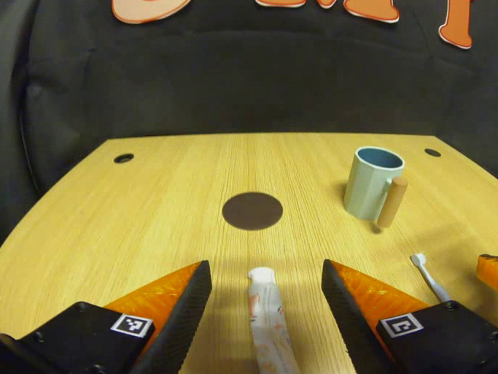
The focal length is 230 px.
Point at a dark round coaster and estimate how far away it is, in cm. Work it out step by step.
Location: (253, 210)
Edges: (222, 211), (282, 211)
Span in pixels = 282 − 222 = 60 px
Actual span ≈ 9.9 cm
Distance from the camera = focal length × actual span ÷ span in pixels = 230 × 9.9 ÷ 60 = 38.0 cm
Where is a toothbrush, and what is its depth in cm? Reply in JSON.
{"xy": [428, 274], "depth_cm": 21.3}
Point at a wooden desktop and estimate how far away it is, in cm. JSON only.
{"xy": [150, 214], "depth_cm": 36.2}
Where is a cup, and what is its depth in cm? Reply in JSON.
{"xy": [372, 181], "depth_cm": 29.6}
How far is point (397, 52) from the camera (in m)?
0.52
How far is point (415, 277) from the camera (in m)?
0.22
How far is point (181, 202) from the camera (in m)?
0.40
